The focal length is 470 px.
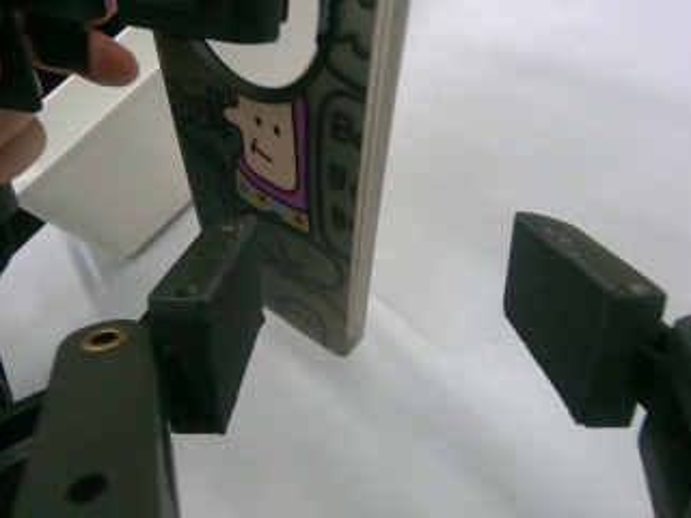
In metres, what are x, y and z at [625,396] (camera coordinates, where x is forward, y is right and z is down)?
(0.075, 0.045, 0.022)

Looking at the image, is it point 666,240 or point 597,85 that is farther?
point 597,85

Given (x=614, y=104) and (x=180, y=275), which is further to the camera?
(x=614, y=104)

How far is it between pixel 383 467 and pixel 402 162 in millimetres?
183

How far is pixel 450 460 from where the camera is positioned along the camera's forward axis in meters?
0.201

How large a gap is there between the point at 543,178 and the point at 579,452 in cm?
14.1

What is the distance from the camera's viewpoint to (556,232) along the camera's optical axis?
0.091m

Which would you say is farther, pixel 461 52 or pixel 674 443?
pixel 461 52

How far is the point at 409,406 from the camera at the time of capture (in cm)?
22.1

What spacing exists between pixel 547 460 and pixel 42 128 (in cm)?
23.1

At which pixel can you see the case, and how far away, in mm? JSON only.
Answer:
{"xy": [316, 171], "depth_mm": 128}

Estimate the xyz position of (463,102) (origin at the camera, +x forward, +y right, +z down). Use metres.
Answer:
(0.309, 0.078, -0.104)

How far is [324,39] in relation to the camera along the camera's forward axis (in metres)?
0.101

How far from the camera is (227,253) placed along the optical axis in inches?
3.52

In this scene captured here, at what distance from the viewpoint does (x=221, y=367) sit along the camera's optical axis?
0.080 m

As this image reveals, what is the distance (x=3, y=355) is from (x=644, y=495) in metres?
0.433

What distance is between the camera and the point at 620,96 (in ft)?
0.853

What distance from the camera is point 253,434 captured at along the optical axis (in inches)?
9.76
